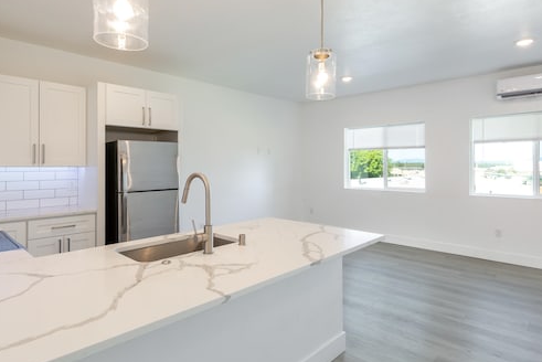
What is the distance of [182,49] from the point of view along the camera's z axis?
3386mm

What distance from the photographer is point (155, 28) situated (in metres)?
2.86

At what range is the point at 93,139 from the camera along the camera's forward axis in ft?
10.5

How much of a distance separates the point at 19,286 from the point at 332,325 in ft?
6.15

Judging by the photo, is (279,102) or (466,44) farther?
(279,102)

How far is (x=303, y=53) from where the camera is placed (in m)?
3.58

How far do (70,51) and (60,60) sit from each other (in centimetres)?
14

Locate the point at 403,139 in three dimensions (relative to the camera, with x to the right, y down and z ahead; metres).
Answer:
(2.17, -0.69, 5.40)

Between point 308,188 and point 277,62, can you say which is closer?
point 277,62

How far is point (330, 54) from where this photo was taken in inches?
81.6

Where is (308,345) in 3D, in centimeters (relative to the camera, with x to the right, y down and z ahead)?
(23, 105, 211)

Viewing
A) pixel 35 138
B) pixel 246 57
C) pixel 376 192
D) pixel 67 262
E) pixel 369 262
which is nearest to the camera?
pixel 67 262

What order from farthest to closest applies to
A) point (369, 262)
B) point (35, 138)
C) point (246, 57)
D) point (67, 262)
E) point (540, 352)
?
point (369, 262)
point (246, 57)
point (35, 138)
point (540, 352)
point (67, 262)

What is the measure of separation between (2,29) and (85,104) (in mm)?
905

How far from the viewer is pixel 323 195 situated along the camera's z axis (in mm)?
6284

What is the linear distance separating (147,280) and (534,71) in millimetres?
5108

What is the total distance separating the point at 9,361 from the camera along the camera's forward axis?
2.50 ft

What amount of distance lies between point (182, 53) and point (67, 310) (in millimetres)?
3117

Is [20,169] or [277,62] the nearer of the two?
[20,169]

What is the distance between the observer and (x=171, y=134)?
3.90m

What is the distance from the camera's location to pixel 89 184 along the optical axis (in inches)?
130

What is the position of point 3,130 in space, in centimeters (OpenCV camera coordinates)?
(-240, -45, 278)

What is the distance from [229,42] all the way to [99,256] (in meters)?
2.45
